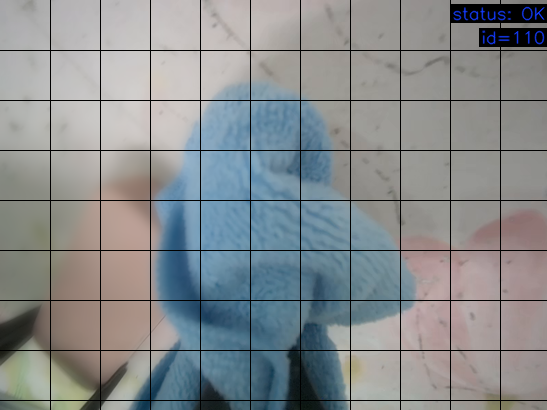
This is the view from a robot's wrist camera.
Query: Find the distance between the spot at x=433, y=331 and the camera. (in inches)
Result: 5.3
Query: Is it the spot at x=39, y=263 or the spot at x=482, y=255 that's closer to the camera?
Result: spot at x=482, y=255
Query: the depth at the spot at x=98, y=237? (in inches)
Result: 4.9
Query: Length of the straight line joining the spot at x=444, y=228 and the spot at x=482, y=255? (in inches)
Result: 0.8
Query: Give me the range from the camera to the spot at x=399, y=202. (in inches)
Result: 4.6
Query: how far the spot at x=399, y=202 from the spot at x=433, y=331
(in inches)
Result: 2.9
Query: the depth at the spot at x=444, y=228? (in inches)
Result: 4.7
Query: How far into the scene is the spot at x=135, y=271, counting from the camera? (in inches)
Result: 5.0
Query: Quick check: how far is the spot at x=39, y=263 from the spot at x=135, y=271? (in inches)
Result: 5.3
